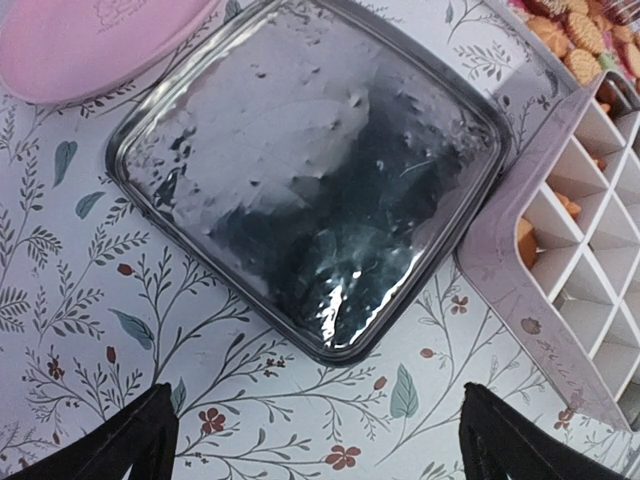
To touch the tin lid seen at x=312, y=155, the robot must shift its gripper 0 cm left, 5 cm up and 12 cm forward.
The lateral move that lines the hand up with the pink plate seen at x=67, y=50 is 18 cm left.
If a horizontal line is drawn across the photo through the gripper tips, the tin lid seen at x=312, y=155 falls above it.
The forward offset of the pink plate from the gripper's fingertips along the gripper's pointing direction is 15 cm.
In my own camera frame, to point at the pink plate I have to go up.
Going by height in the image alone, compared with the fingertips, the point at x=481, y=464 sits lower.
